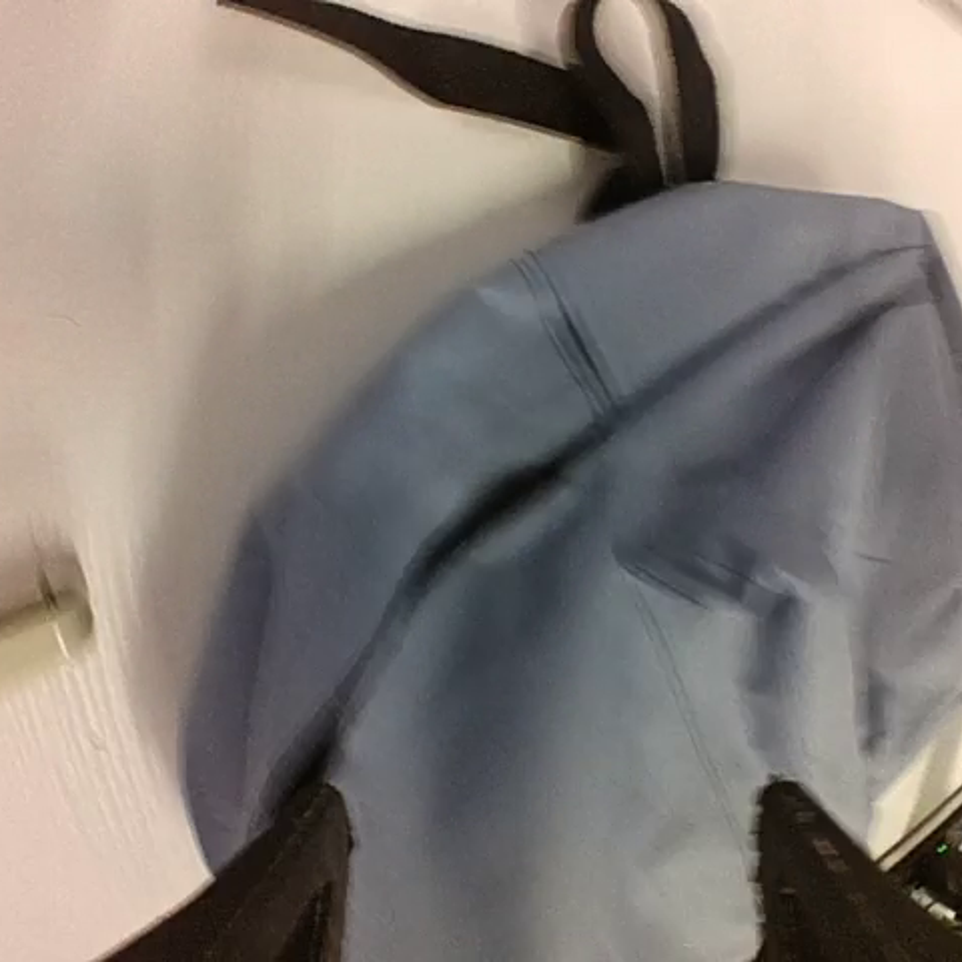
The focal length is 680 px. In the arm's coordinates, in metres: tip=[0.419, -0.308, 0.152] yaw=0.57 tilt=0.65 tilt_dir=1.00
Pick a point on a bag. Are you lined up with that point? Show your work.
Bag: pixel (640, 550)
Where the gripper would land, going straight down: (354, 608)
Error right in the image ≈ 0.082 m
Error up in the image ≈ 0.007 m
Image right, in the arm's axes = (cos(yaw), sin(yaw)) = (cos(0.57), sin(0.57)) = (0.842, 0.540)
Image up, in the arm's axes = (-sin(yaw), cos(yaw)) = (-0.540, 0.842)
Move = error right × image right + error up × image up = 0.082 × (0.842, 0.540) + 0.007 × (-0.540, 0.842) = (0.065, 0.050) m
Target = tip + move = (0.419, -0.308) + (0.065, 0.050) = (0.484, -0.258) m
Distance to move = √(0.065² + 0.050²) = 0.082 m
Lined up (within 0.02 m)? 0.082 ≥ 0.02, so no
